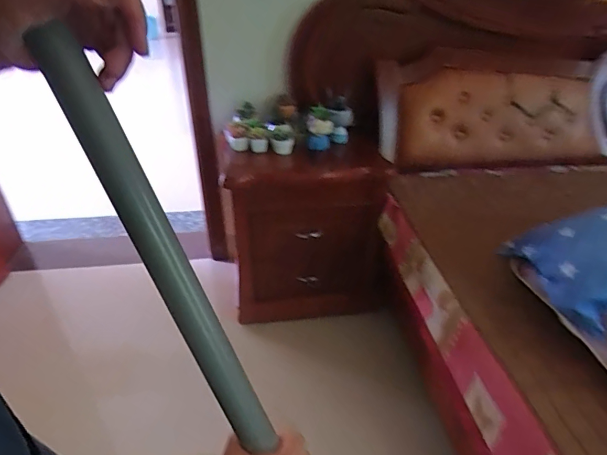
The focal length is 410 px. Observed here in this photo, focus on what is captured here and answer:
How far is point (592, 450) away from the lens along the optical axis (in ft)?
2.221

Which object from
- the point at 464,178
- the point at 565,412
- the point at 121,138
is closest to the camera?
the point at 121,138

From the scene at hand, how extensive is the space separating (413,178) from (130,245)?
1281 mm

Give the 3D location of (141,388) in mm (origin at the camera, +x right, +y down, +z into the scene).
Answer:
(-943, 937, 2412)

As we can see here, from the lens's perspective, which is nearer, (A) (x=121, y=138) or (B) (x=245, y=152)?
(A) (x=121, y=138)

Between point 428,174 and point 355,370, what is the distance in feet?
2.414

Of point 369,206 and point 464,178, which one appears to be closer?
point 369,206

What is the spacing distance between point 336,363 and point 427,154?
0.843m

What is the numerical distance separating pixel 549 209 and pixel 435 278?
728 millimetres

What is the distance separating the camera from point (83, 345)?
2.292m

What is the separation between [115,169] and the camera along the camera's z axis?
0.306 meters

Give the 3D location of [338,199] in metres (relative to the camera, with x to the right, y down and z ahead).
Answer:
(0.107, -0.086, 1.279)

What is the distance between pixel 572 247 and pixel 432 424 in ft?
1.945

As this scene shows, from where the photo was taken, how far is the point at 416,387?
3.904 feet

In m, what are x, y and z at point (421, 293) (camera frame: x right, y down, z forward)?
(0.302, 0.169, 1.059)

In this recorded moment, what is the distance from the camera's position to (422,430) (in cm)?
111.5

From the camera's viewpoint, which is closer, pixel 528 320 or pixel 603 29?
pixel 528 320

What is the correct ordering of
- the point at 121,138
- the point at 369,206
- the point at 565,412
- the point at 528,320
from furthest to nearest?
the point at 369,206 → the point at 528,320 → the point at 565,412 → the point at 121,138

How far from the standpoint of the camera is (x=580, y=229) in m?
0.841

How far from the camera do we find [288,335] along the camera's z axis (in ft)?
4.840

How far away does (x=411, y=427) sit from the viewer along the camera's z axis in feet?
3.726

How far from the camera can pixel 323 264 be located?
1.395 meters

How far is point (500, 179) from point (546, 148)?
203mm
